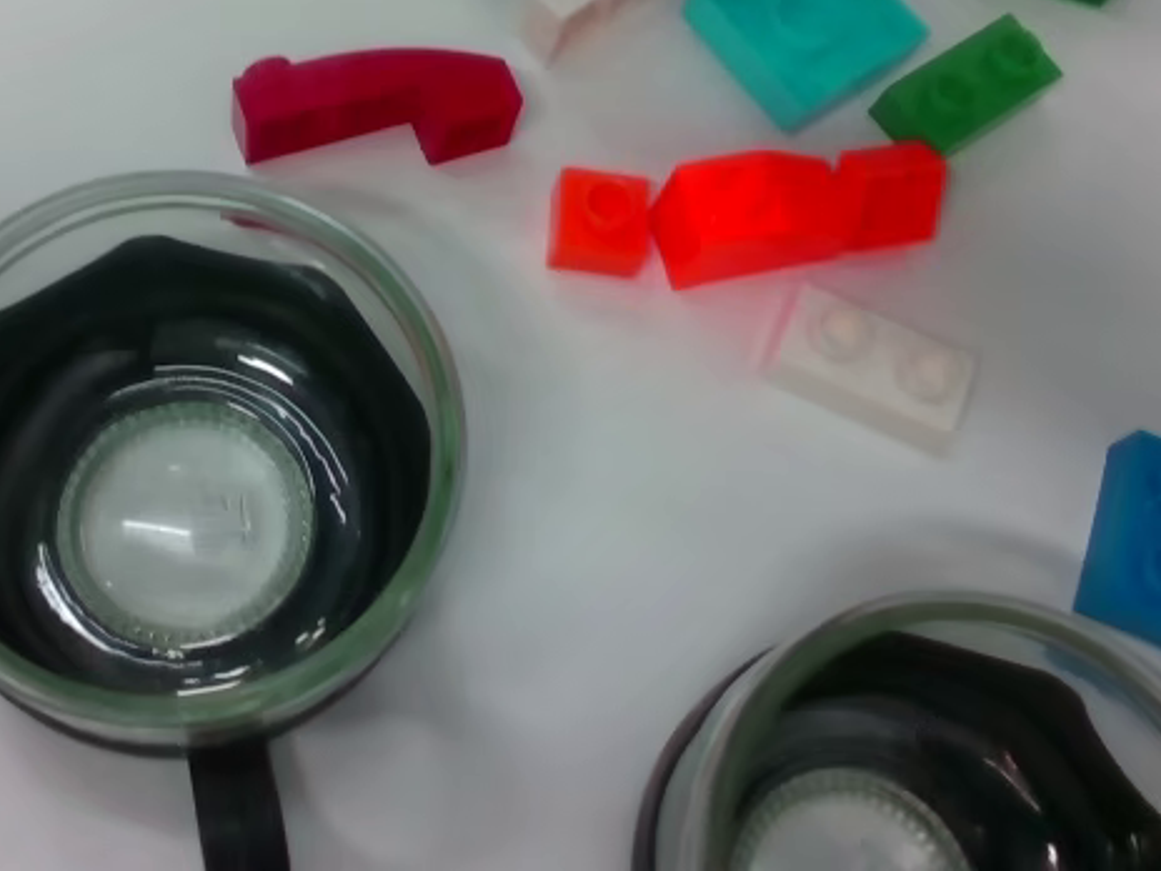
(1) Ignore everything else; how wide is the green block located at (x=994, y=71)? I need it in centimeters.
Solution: 1.6 centimeters wide.
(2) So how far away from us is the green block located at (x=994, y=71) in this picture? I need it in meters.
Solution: Roughly 0.273 meters.
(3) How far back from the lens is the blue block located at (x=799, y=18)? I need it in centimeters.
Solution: 27.1 centimeters.
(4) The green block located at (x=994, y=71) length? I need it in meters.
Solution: 0.032 meters or so.
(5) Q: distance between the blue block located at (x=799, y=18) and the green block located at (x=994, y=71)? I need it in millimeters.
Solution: Best guess: 36 millimeters.
